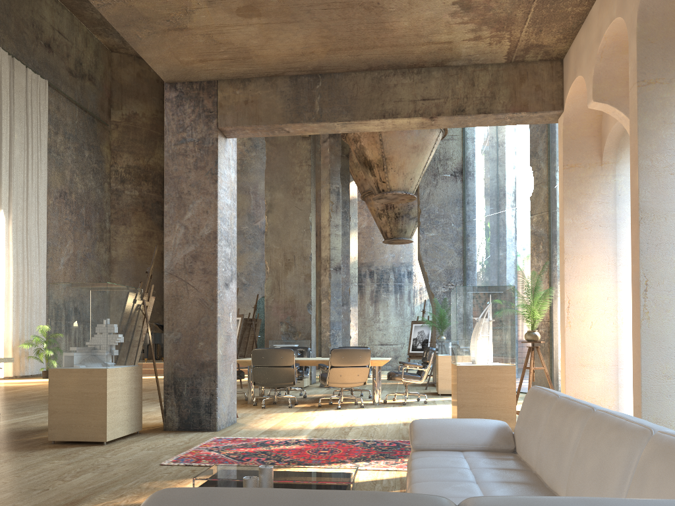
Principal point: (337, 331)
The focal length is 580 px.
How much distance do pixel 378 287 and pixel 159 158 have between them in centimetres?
1000

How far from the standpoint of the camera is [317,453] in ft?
16.3

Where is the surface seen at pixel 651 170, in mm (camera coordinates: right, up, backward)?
(2176, 1116, -4013)

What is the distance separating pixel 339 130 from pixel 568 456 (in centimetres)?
508

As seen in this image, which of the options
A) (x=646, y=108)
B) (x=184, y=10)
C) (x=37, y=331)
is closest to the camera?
(x=646, y=108)

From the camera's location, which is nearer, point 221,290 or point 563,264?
point 563,264

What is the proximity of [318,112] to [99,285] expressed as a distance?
1285 inches

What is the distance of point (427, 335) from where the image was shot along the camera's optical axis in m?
15.3

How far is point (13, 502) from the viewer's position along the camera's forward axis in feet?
11.5

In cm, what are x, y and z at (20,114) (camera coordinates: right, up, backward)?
(-868, 593, -1587)

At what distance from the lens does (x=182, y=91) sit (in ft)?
21.0

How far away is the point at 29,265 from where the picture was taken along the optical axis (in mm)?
16244

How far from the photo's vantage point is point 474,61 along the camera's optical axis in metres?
5.96

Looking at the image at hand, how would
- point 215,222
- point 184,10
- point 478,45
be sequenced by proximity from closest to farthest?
point 184,10 → point 478,45 → point 215,222

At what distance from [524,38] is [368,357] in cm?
449

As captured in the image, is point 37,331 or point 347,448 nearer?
point 347,448

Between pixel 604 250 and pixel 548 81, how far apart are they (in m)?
1.82

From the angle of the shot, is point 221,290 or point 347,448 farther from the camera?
point 221,290

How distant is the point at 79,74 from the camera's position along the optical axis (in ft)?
62.4

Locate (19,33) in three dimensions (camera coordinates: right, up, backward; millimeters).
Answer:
(-8829, 8277, -16080)

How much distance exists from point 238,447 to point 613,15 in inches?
185

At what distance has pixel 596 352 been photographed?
5.88m

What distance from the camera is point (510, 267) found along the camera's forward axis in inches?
1017
